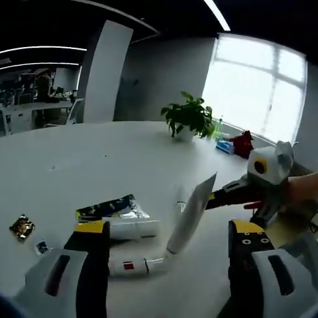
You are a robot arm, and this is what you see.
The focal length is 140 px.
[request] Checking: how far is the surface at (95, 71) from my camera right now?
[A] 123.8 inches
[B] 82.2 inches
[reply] [B]
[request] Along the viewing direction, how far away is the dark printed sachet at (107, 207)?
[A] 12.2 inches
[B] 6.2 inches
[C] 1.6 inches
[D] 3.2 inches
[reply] [A]
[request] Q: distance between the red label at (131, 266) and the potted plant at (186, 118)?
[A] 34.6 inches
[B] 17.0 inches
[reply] [A]
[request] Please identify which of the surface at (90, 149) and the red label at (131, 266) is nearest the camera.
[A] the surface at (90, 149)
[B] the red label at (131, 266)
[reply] [B]
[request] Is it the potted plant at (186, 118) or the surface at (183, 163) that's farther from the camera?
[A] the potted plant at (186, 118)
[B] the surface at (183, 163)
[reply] [A]
